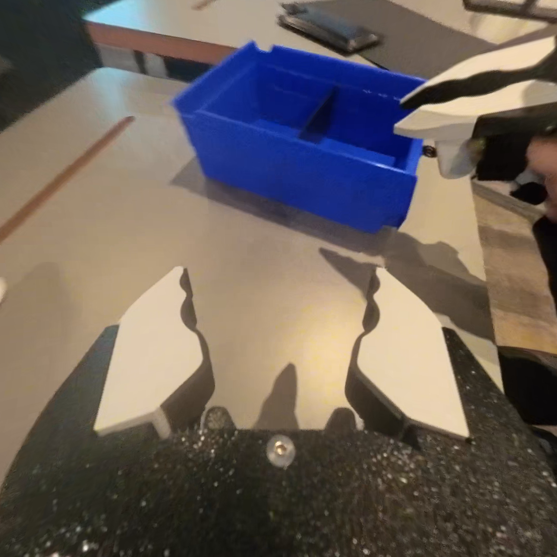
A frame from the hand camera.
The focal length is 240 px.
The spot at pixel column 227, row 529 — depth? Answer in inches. 1.5 inches
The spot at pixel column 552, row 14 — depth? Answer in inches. 62.4 inches
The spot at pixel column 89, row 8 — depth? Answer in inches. 44.4 inches
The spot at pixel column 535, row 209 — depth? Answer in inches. 54.6 inches
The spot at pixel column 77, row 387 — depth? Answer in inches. 2.5 inches
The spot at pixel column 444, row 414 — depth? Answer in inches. 2.3 inches
